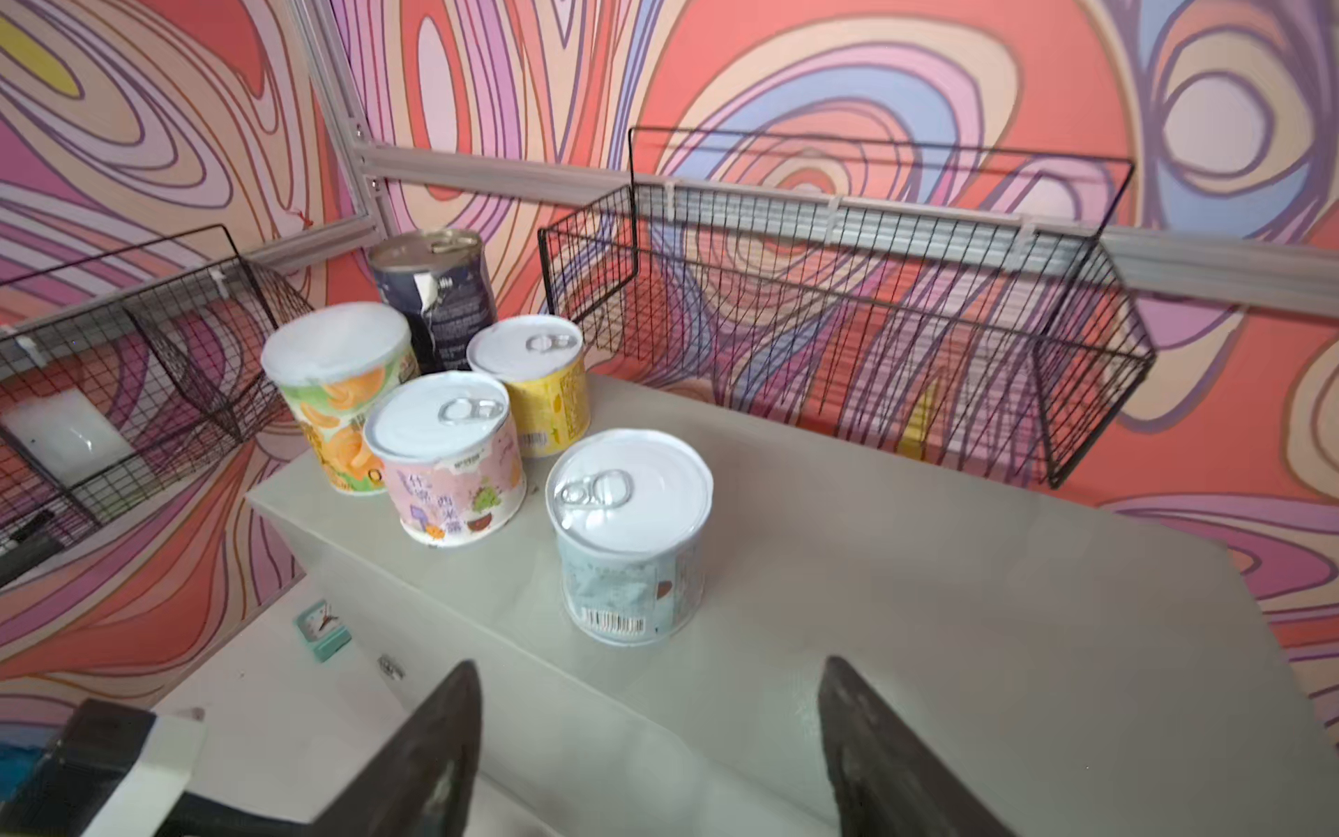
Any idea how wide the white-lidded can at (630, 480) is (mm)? 58 mm, roughly.
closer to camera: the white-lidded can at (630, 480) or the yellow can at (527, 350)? Looks like the white-lidded can.
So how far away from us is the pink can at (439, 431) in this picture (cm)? That's 24.6 cm.
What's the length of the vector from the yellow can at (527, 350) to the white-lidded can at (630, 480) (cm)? Somewhere around 13.4 cm.
